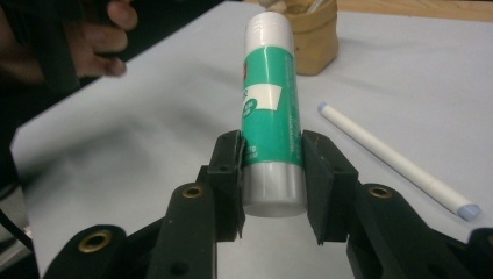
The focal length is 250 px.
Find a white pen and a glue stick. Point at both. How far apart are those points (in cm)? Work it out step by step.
White pen: pixel (434, 187), depth ~ 17.0 cm
Glue stick: pixel (274, 193), depth ~ 7.4 cm
Offset across the image ~ 12.0 cm
Depth offset = 17.0 - 7.4 = 9.6 cm
Straight-line distance = sqrt(offset across the image**2 + depth offset**2) = sqrt(12.0**2 + 9.6**2) = 15.4 cm
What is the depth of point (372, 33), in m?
0.336
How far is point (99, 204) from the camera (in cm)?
25.8
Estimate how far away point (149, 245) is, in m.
0.069
